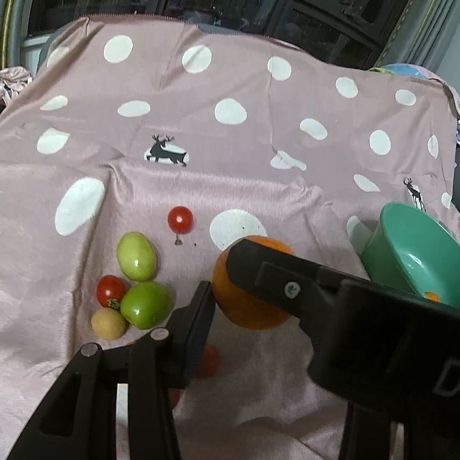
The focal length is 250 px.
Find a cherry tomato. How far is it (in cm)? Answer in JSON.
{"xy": [180, 219], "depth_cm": 23.4}
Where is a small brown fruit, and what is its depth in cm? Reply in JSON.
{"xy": [109, 323], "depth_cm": 14.0}
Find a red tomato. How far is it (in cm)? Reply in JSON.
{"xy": [110, 290], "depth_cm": 15.4}
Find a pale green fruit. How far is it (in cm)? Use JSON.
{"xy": [136, 256], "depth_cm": 17.7}
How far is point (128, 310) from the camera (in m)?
0.15
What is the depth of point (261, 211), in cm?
30.7
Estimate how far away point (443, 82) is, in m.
0.51
